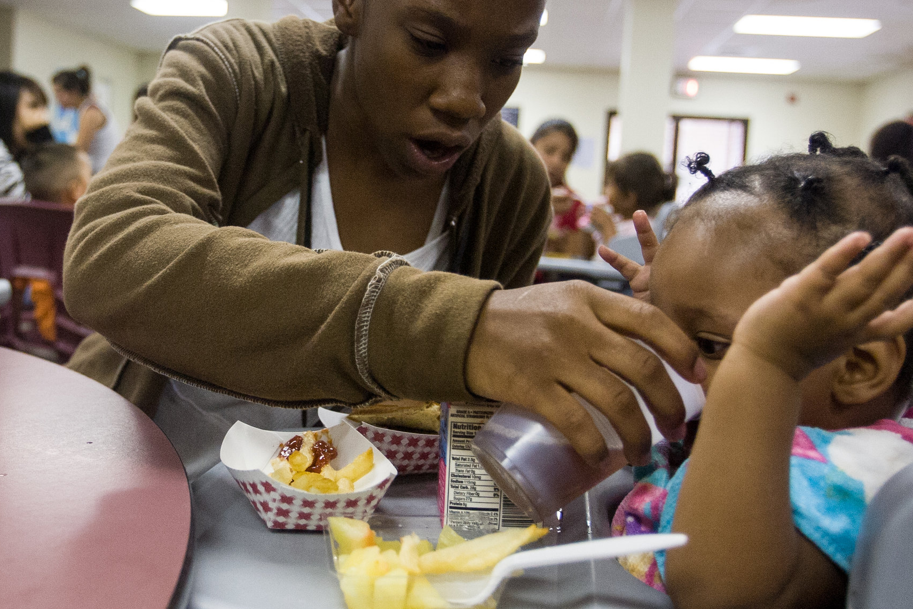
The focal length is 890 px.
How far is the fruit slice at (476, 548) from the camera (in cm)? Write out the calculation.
Endpoints: (418, 564), (548, 531)
Real size ≈ 8.8 cm
Size in pixels = √((548 − 418)² + (564 − 531)²) = 134 px
Distance from the camera = focal length × real size ÷ size in pixels = 890 × 8.8 ÷ 134 = 58.4 cm
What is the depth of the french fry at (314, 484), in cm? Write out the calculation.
Endpoints: (293, 476), (338, 489)
Real size ≈ 3.6 cm
Size in pixels = √((338 − 293)² + (489 − 476)²) = 47 px
Distance from the camera = focal length × real size ÷ size in pixels = 890 × 3.6 ÷ 47 = 68.2 cm
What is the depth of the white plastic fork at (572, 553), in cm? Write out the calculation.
Endpoints: (446, 600), (682, 533)
Real size ≈ 14.8 cm
Size in pixels = √((682 − 446)² + (600 − 533)²) = 245 px
Distance from the camera = focal length × real size ÷ size in pixels = 890 × 14.8 ÷ 245 = 53.8 cm
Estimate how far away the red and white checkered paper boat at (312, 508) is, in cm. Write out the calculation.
Endpoints: (228, 469), (397, 471)
Real size ≈ 12.8 cm
Size in pixels = √((397 − 228)² + (471 − 469)²) = 169 px
Distance from the camera = focal length × real size ÷ size in pixels = 890 × 12.8 ÷ 169 = 67.4 cm
